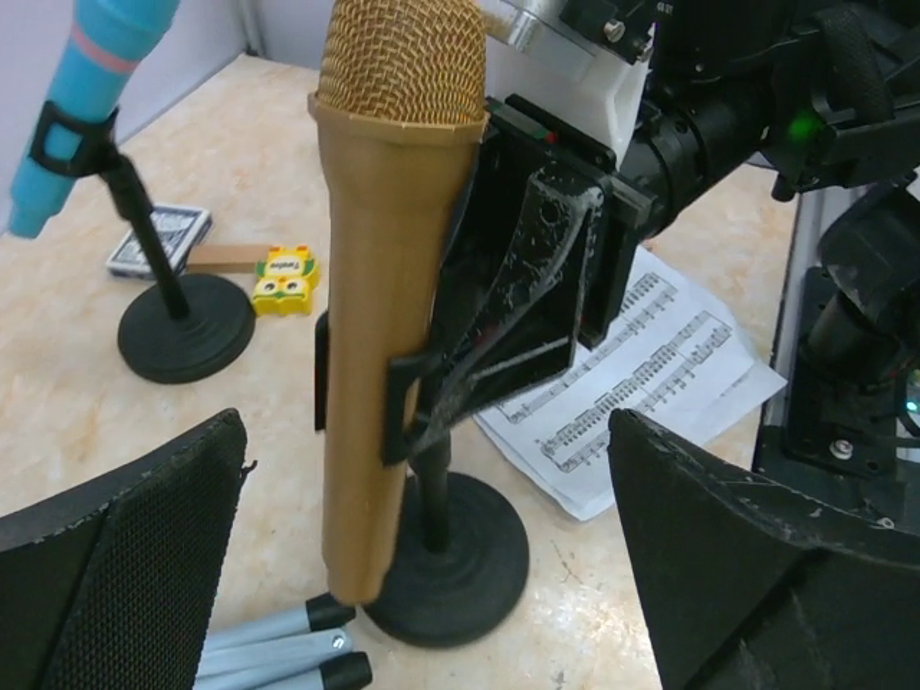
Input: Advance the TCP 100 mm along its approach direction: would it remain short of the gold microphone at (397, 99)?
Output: no
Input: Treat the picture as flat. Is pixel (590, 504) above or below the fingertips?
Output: below
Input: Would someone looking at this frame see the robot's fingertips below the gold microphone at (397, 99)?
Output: yes
